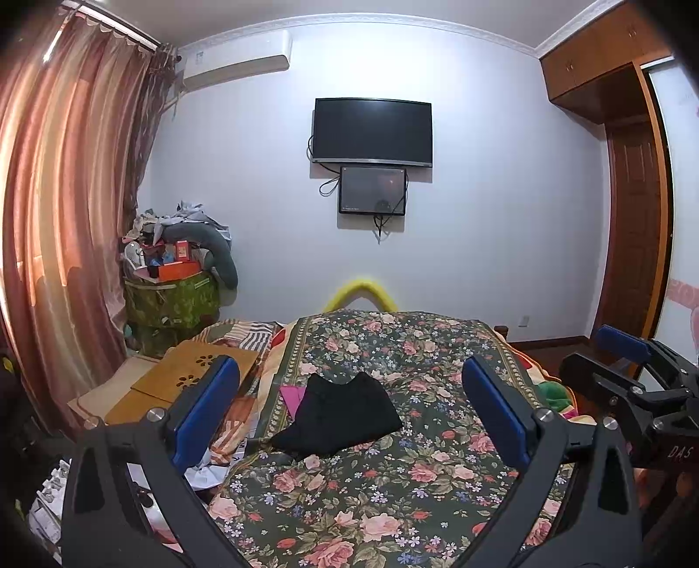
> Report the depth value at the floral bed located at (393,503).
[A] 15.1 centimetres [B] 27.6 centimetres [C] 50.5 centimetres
[B]
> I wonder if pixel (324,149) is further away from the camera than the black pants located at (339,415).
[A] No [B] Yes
[B]
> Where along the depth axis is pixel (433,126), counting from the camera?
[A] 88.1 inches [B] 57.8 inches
[B]
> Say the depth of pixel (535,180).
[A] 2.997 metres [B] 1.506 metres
[B]
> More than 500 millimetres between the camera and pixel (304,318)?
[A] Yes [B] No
[A]
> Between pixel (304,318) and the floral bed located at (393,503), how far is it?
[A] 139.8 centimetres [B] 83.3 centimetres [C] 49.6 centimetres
[B]
